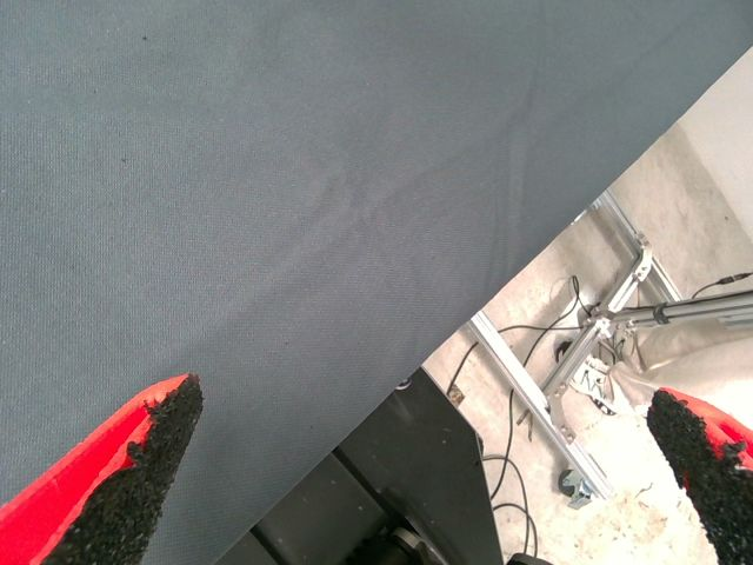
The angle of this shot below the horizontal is 63 degrees.
